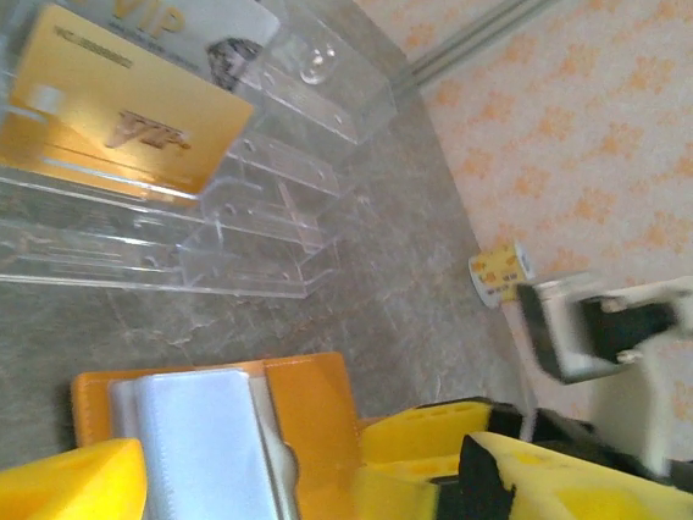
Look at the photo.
length estimate for the gold credit card: 8.4 cm
grip width for the gold credit card: 5.3 cm
the gold credit card vs the holder closest: the gold credit card
the sleeves distance to camera: 18.7 cm
